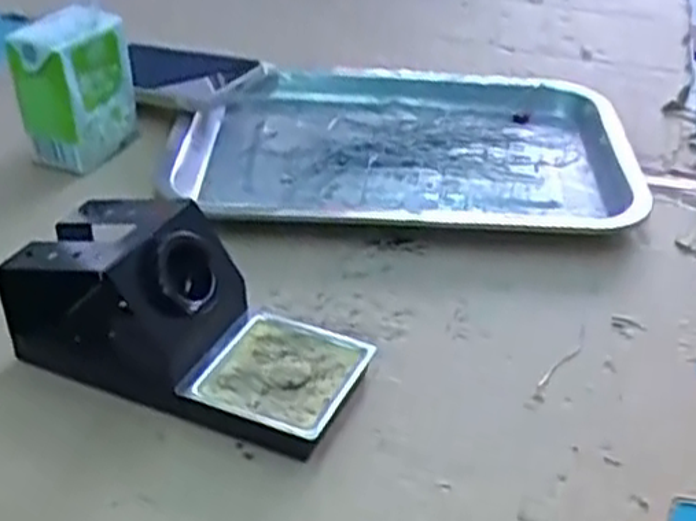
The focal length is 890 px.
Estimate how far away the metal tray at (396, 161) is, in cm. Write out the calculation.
Edge pixels: (167, 142), (637, 161)
Actual size ≈ 32.3 cm
Size in pixels = √((637 - 167)² + (161 - 142)²) = 470 px
Distance = focal length · actual size / size in pixels = 890 · 32.3 / 470 = 61.2 cm
